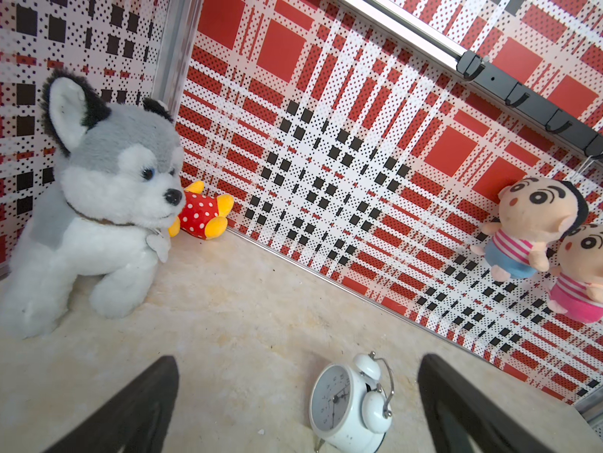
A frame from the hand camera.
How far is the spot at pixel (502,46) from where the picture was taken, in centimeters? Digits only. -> 42.0
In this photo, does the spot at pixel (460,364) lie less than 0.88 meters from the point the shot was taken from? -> yep
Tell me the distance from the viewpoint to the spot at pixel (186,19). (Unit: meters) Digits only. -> 0.426
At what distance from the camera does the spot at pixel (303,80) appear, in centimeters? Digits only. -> 47.1
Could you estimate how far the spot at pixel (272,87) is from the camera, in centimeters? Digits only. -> 48.1
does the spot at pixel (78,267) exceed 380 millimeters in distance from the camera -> nope
